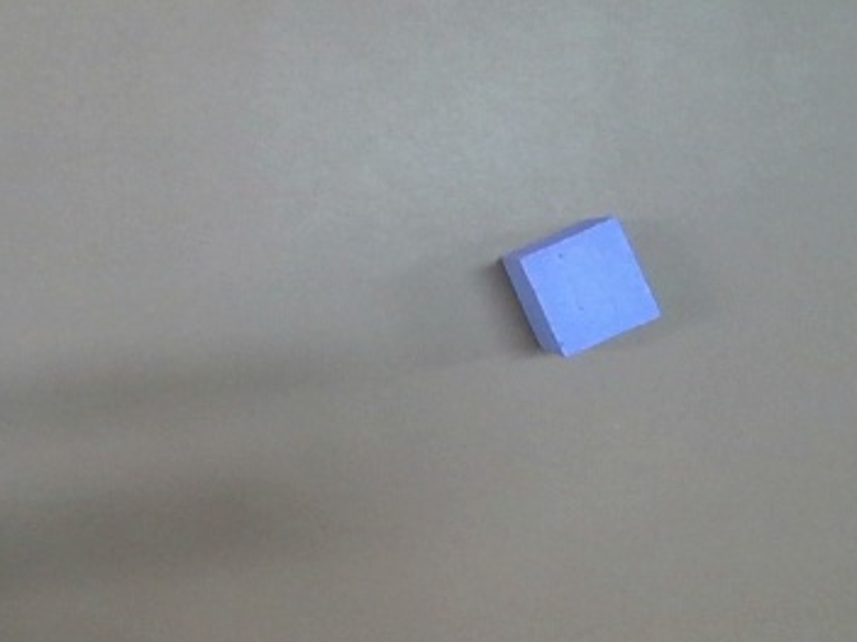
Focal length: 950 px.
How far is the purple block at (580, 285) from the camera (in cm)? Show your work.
True span ≈ 6.8 cm
Opposite edges: (556, 232), (606, 343)
Apparent span = √((606 − 556)² + (343 − 232)²) = 122 px
Depth = focal length × true span ÷ apparent span = 950 × 6.8 ÷ 122 = 53.0 cm
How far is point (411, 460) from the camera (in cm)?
59.4
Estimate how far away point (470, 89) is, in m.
0.565
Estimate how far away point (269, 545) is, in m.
0.602
